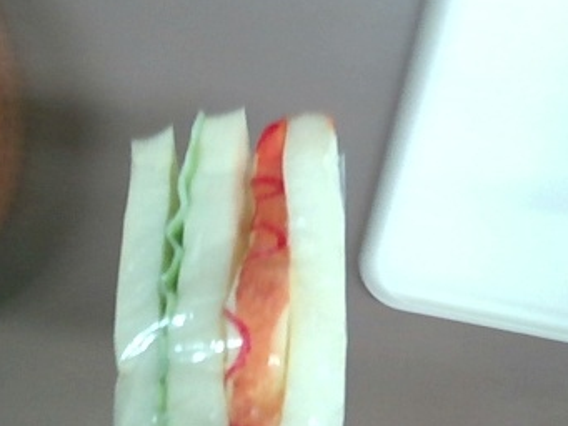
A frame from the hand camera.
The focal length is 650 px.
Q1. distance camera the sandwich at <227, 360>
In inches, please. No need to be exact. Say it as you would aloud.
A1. Four inches

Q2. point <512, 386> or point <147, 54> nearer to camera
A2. Point <147, 54>

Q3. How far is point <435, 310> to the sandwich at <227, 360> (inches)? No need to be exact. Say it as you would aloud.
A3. Fifteen inches

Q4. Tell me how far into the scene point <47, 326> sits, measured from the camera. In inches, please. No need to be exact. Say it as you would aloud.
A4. Eighteen inches

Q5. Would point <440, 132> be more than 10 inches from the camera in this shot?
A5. Yep

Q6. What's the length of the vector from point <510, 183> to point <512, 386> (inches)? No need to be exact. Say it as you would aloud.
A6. Six inches

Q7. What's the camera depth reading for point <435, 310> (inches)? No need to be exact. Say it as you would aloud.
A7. Eighteen inches

